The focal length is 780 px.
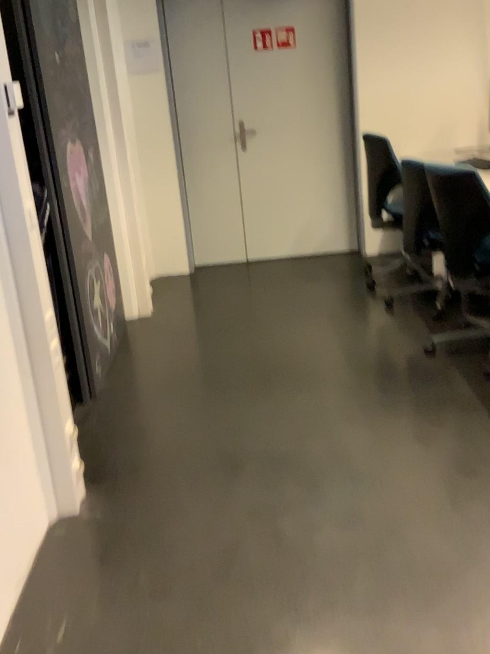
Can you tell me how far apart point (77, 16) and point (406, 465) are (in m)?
2.86

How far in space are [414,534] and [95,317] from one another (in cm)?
229

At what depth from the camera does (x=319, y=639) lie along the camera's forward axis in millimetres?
2134

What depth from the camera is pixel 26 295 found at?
2.66 metres

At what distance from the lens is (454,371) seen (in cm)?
367

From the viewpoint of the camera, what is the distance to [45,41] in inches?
150

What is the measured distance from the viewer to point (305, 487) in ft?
9.35

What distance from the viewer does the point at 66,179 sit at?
12.5ft

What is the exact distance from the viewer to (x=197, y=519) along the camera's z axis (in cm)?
273

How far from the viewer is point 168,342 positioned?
4383mm

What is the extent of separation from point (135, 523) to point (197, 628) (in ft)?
1.97

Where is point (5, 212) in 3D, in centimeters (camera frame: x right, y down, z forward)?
(-77, -37, 250)

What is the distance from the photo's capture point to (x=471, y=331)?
3.94 m

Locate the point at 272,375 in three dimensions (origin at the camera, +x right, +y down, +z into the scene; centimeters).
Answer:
(14, 24, 383)

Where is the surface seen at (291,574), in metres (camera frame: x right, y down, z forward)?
(0.14, 0.75, 2.40)

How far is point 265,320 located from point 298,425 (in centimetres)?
135

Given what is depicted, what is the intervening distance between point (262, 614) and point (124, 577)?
48 cm
